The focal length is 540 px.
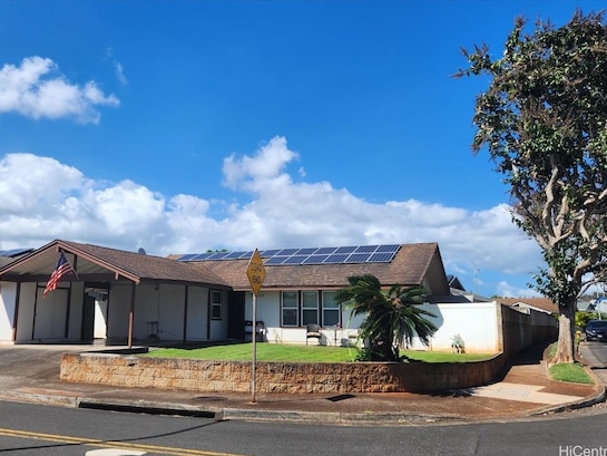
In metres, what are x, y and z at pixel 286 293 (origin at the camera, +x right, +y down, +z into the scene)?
(-0.75, 2.93, 24.19)

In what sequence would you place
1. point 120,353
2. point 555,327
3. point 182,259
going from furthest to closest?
point 555,327 → point 182,259 → point 120,353

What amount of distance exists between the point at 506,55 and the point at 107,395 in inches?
706

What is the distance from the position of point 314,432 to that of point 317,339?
537 inches

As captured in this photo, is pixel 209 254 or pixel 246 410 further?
pixel 209 254

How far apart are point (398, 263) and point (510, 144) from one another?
667cm

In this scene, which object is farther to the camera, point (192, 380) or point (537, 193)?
point (537, 193)

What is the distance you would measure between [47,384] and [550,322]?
132 ft

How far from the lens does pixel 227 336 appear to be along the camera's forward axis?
82.1 feet

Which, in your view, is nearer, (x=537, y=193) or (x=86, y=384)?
(x=86, y=384)

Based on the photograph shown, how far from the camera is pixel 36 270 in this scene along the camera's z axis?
22274mm

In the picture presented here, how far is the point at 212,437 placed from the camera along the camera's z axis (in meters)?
8.54

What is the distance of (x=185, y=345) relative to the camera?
20773 mm

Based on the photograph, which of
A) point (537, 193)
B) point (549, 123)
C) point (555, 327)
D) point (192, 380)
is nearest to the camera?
point (192, 380)

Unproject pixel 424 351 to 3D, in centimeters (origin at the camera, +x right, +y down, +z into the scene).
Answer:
(449, 458, 2025)

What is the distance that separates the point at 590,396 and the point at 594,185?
10.2 m

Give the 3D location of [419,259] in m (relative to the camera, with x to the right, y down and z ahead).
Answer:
(5.02, 1.36, 23.72)

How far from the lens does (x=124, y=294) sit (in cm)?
2481

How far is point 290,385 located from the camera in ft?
42.1

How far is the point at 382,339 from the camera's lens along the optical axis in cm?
1385

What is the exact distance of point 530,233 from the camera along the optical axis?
24213 mm

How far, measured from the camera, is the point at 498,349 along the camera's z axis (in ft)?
64.1

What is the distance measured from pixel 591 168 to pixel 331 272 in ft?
35.9
